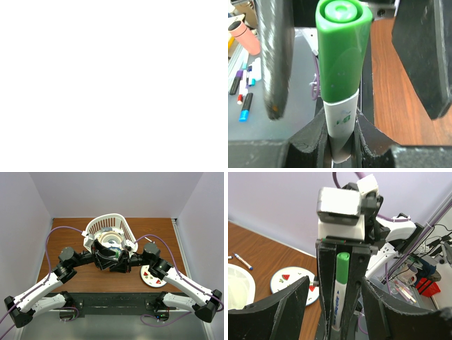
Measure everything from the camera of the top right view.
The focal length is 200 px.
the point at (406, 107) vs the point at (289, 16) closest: the point at (289, 16)
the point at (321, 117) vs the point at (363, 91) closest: the point at (321, 117)
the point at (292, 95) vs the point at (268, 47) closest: the point at (268, 47)
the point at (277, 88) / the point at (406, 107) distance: 18 inches
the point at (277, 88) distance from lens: 3 inches
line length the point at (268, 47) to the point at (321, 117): 2 inches
